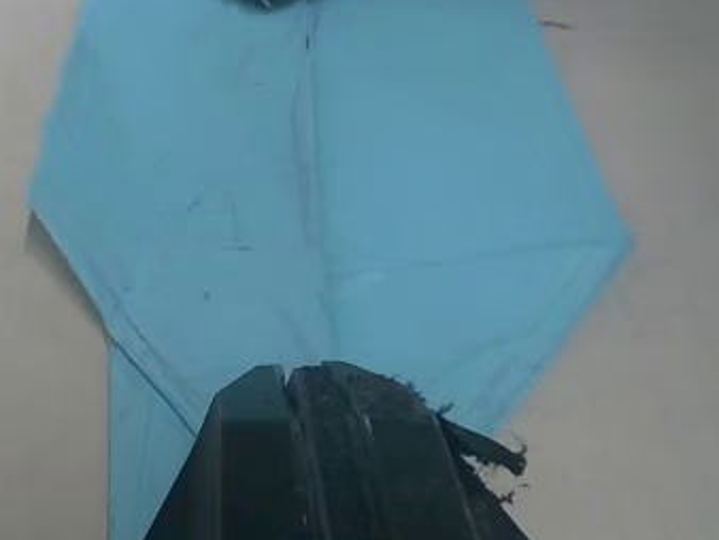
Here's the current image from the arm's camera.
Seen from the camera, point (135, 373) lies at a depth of 9.7 cm.
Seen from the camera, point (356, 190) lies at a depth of 11.9 cm.
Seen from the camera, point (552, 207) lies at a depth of 12.2 cm.
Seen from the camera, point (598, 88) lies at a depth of 14.5 cm.
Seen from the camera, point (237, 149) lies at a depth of 11.9 cm.
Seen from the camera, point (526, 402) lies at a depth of 10.5 cm.
